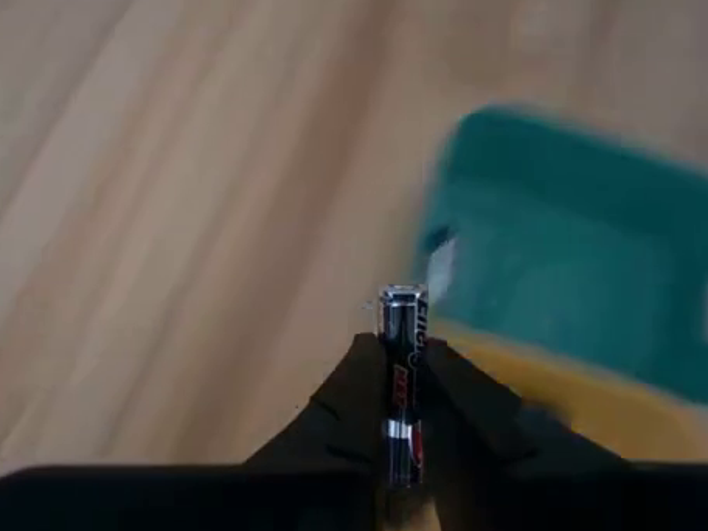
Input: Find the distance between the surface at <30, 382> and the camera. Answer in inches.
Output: It's roughly 8.5in from the lens.
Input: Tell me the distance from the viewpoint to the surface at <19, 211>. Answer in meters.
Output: Maybe 0.232m.
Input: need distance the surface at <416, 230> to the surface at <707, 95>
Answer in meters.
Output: Roughly 0.208m in a straight line.
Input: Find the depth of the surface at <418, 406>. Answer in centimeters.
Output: It's about 9.5cm away.
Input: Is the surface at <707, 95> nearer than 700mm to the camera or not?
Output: Yes.
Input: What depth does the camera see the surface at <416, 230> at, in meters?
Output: The camera is 0.259m from the surface at <416, 230>.
